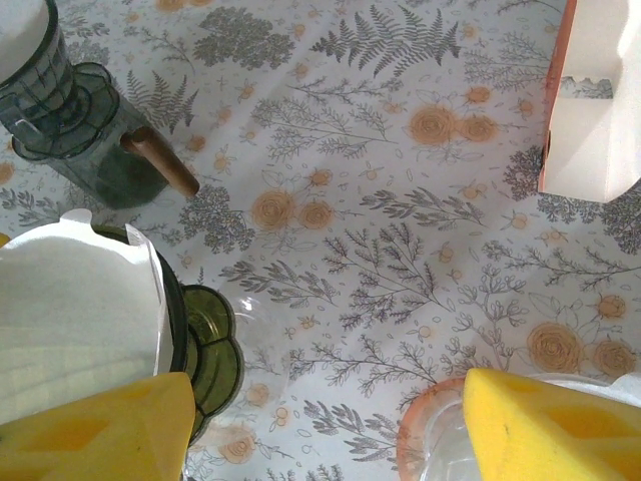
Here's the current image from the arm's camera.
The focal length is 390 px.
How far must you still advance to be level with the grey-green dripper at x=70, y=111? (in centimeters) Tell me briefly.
I'd say 23.6 centimeters.
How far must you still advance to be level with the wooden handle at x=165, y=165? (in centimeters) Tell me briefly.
I'd say 25.2 centimeters.
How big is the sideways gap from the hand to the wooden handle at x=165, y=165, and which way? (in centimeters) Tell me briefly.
Looks like 13.1 centimeters left.
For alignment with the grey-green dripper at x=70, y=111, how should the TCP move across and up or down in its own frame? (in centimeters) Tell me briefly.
It's 18.9 centimeters left and 3.6 centimeters up.
